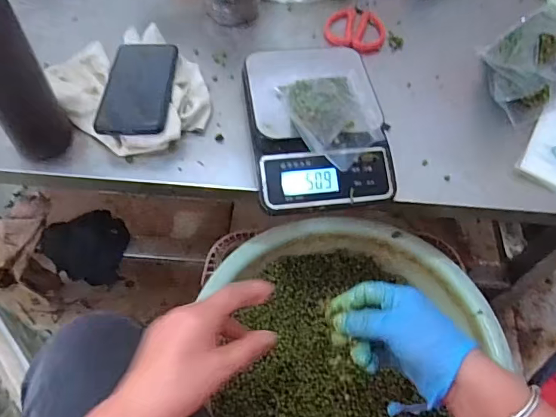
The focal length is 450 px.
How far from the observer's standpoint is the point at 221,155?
544mm

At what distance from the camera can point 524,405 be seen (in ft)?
1.063

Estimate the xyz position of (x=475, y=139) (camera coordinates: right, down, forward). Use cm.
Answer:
(24.5, -8.5, 55.6)

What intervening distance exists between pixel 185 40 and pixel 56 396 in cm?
48.5

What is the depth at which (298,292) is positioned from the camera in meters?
0.614

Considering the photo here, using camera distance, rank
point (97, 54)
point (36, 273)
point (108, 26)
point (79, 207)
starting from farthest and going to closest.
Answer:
point (79, 207) > point (36, 273) > point (108, 26) > point (97, 54)

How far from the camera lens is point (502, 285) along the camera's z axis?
0.691 m

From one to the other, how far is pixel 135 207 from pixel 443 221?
67.6cm

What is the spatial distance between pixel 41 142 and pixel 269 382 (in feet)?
1.258

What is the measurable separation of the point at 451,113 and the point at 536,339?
56.3 centimetres

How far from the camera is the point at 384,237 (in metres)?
0.615

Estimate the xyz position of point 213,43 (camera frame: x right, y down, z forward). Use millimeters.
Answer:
(-92, -235, 648)

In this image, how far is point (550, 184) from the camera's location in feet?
1.710

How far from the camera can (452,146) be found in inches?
21.83

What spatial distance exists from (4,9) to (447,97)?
50.7 cm

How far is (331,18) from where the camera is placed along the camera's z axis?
680mm

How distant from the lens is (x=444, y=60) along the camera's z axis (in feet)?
2.083

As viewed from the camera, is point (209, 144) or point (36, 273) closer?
point (209, 144)

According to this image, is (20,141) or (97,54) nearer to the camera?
(20,141)

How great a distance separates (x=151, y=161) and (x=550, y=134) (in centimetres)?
49.3

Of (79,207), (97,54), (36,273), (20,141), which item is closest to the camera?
(20,141)

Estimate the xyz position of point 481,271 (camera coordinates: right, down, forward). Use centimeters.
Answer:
(32.9, 10.2, 72.4)

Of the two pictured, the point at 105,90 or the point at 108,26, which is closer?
the point at 105,90
